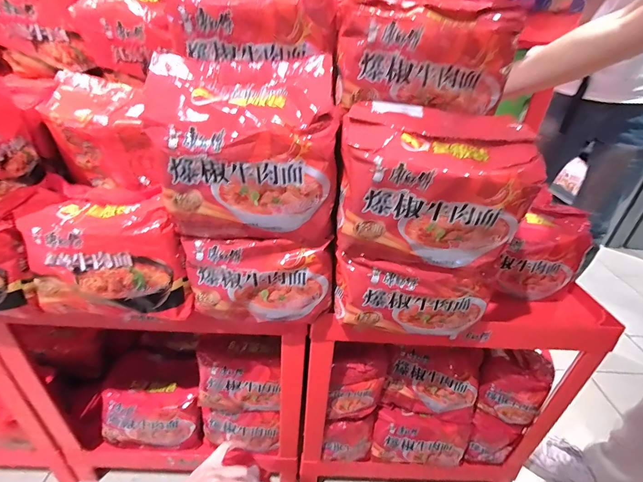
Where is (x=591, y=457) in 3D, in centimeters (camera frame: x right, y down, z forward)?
(62.9, 50.2, 73.3)

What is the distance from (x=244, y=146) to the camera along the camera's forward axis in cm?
32.8

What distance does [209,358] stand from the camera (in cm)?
59.2

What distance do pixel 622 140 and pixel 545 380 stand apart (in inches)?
33.24

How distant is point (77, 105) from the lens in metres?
0.47

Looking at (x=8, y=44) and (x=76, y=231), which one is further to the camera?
(x=8, y=44)

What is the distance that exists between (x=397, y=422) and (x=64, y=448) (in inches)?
27.70

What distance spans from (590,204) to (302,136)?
3.874 ft

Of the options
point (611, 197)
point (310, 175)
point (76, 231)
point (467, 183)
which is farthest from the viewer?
point (611, 197)

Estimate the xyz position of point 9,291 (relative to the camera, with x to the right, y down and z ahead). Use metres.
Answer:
(-0.390, 0.063, 0.418)

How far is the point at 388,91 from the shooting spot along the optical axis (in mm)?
373

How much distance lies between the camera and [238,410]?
648 millimetres

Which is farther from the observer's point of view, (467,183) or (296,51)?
(296,51)

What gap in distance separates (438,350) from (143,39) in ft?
2.33

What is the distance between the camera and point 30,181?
43.8 centimetres

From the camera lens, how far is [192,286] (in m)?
0.43

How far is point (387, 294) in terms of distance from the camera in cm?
40.5

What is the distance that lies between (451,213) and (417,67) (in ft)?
0.55

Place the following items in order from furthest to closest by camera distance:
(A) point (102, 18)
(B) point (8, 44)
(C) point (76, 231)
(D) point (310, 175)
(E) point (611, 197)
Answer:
(E) point (611, 197), (B) point (8, 44), (A) point (102, 18), (C) point (76, 231), (D) point (310, 175)

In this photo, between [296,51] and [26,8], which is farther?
[26,8]

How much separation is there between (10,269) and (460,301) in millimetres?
565

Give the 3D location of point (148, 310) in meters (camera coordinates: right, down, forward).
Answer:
(-0.231, 0.093, 0.439)

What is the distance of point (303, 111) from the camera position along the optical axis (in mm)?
334
